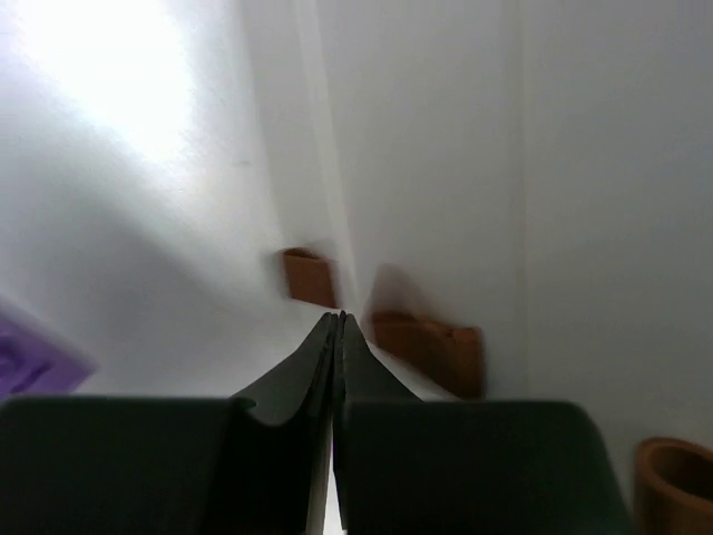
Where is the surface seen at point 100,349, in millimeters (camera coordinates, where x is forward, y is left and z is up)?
(188, 111, -33)

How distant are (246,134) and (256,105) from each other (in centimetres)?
1.4

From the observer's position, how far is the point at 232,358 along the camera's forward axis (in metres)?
0.219

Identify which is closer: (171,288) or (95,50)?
(95,50)

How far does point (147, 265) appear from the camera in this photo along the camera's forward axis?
0.621ft

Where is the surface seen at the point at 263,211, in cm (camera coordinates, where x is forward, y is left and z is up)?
(20.8, 4.5, 3.0)

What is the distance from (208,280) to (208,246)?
16mm

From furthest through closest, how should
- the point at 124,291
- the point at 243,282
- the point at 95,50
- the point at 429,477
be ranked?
the point at 243,282 > the point at 124,291 > the point at 95,50 > the point at 429,477

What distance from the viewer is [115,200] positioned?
177mm

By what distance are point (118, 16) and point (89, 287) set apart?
0.107 m

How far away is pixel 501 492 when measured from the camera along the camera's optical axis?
0.030 m

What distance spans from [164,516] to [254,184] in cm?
18.7

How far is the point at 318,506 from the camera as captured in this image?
0.078 m

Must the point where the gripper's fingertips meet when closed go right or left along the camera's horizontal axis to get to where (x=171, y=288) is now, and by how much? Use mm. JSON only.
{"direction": "left", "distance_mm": 78}

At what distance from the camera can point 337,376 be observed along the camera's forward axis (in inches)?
3.61

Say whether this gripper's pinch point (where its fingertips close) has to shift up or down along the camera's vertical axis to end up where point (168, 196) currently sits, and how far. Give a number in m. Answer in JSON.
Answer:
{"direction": "up", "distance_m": 0.050}

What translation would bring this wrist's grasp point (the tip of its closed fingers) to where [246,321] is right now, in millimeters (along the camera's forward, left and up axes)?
(68, 49, -7)

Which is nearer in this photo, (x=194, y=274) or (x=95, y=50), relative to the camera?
(x=95, y=50)

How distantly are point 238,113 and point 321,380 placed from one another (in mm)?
147

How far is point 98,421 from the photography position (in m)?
0.033

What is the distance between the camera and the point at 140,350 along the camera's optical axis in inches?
7.72

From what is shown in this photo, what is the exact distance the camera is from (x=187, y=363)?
0.208 metres

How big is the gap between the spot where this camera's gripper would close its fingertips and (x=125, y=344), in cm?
10.6

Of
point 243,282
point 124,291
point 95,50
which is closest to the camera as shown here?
point 95,50

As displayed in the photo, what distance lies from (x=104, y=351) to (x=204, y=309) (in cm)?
4.5

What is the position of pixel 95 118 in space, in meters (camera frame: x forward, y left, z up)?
(0.168, 0.102, 0.060)
